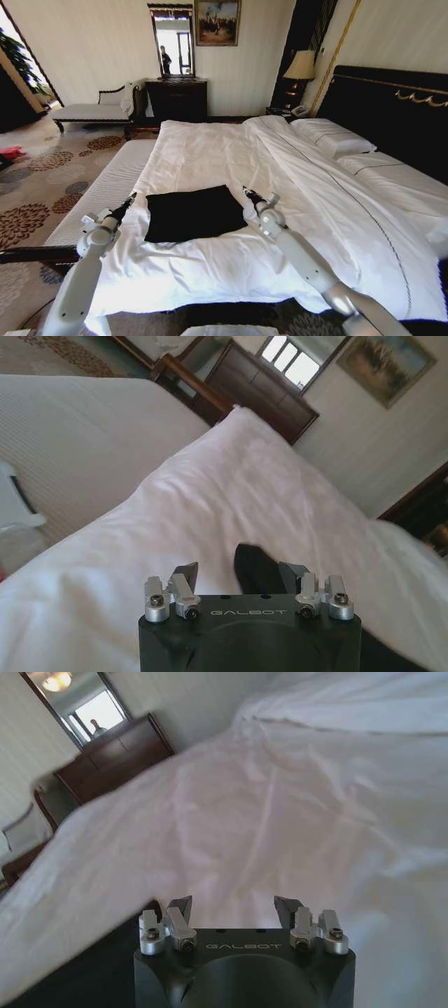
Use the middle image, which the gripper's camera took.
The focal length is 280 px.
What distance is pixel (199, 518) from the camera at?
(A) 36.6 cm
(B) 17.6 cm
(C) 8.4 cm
A
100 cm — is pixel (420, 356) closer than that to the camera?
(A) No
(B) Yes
A
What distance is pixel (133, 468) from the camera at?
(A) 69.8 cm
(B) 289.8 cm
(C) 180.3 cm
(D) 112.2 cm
A
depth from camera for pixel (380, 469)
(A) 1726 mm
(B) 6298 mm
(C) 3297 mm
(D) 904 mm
C
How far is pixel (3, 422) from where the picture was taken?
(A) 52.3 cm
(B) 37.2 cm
A
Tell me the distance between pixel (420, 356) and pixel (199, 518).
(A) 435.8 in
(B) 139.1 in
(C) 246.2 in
B
